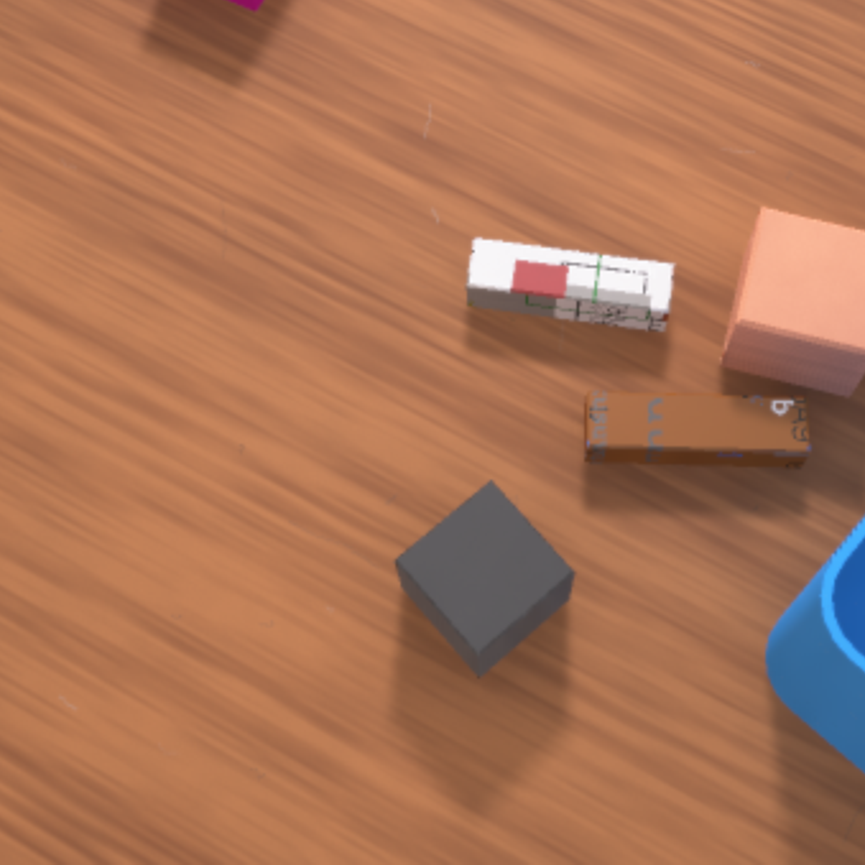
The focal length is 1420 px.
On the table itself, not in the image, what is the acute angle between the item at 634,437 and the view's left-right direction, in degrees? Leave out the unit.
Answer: 3
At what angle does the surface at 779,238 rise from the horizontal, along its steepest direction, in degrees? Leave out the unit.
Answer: 0
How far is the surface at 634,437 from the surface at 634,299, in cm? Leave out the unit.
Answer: 4
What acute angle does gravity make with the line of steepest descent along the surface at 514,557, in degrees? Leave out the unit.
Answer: 90
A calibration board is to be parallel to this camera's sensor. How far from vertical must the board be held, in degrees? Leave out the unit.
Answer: 71
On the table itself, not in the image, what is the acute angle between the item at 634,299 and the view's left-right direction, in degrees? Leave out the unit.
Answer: 9
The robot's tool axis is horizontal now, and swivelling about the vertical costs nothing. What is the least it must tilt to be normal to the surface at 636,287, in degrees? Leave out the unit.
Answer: 90
